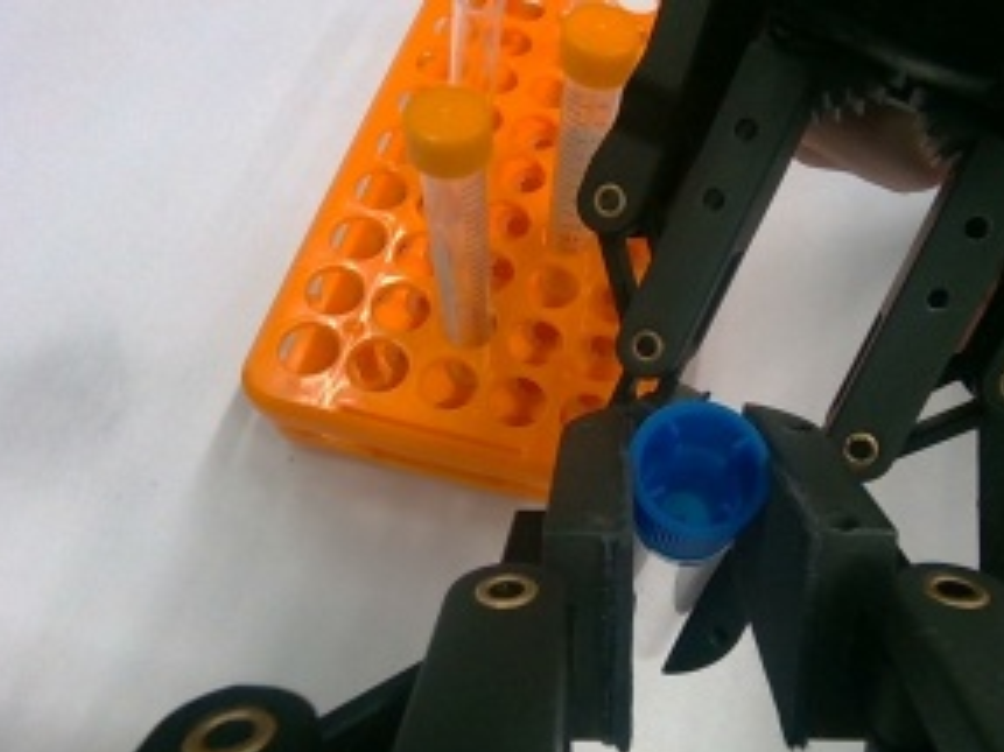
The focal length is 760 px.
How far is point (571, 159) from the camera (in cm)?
22.7
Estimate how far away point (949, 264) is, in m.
0.100
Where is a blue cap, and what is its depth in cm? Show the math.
Location: (697, 480)
Edge pixels: (699, 403), (699, 557)
Apparent size = 557 − 403 = 154 px
Physical size ≈ 1.7 cm
Distance = focal length × physical size / apparent size = 760 × 1.7 / 154 = 8.4 cm
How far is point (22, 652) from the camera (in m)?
0.235
